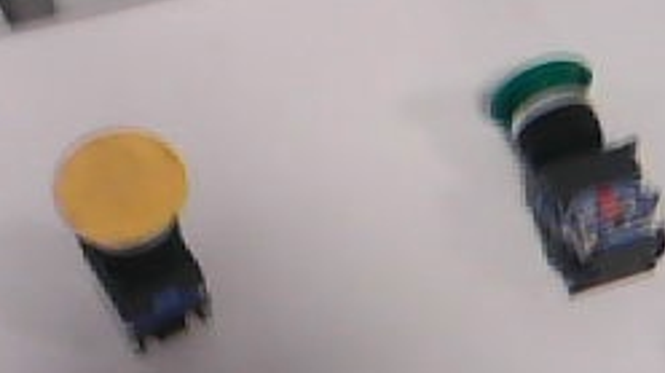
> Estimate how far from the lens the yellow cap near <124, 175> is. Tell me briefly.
The yellow cap near <124, 175> has a depth from the camera of 38.0 cm.
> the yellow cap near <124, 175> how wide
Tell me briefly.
The estimated width of the yellow cap near <124, 175> is 3.7 cm.
